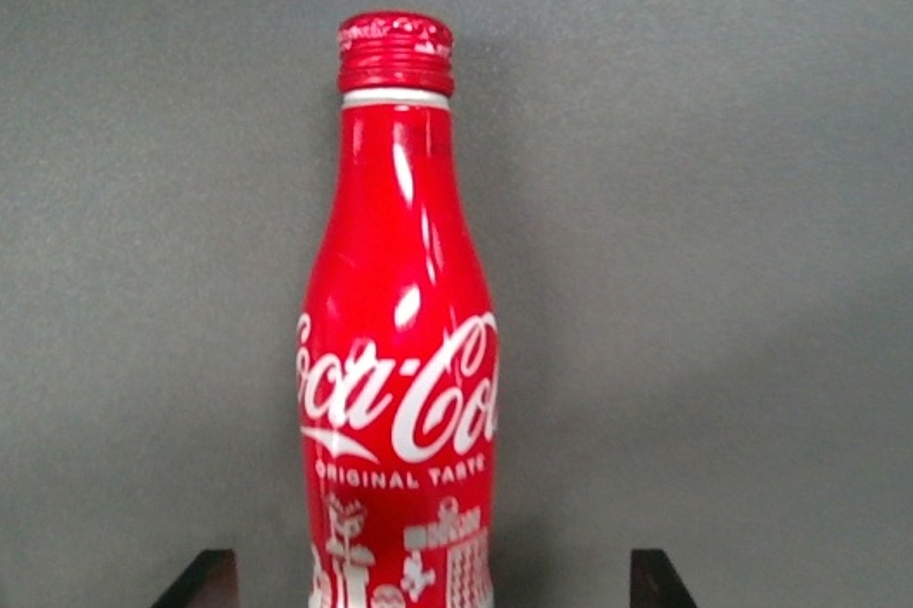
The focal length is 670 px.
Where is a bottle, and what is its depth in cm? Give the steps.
Position in the image: (397, 359)
Opposite edges: (298, 380), (496, 380)
Apparent size = 496 - 298 = 198 px
Physical size: about 4.6 cm
Distance = focal length * physical size / apparent size = 670 * 4.6 / 198 = 15.6 cm
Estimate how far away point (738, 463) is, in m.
0.208
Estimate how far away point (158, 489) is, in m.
0.202
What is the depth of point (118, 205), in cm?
18.7
